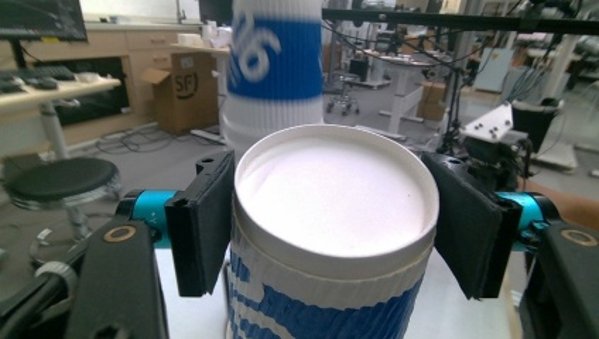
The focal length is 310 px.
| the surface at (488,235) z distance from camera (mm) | 73 |
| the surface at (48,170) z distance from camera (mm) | 1100 |
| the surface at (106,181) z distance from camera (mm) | 1077 |
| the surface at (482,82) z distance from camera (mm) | 4944 |
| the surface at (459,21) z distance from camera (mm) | 992 |
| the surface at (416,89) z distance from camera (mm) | 3079 |
